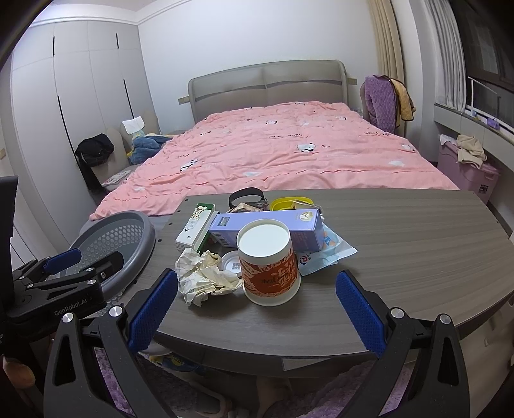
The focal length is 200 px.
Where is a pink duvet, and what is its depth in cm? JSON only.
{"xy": [283, 145], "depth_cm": 89.9}
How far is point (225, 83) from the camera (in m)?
1.916
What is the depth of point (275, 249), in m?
0.177
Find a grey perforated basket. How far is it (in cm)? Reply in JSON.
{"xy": [112, 244], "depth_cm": 41.6}
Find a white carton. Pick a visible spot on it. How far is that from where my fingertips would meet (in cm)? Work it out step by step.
Where the fingertips would meet: at (258, 269), depth ≈ 12.9 cm
White carton: at (196, 225), depth ≈ 29.5 cm
Ahead = object depth - fingertip depth = 29.5 - 12.9 = 16.6 cm
Right of the fingertips ≈ -9.5 cm
Down from the fingertips ≈ -2.1 cm
Total distance = √(ahead² + right² + down²) = √(16.6² + (-9.5)² + (-2.1)²) = 19.2 cm
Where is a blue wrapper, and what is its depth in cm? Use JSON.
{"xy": [324, 256], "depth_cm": 21.6}
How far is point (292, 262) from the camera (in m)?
0.195
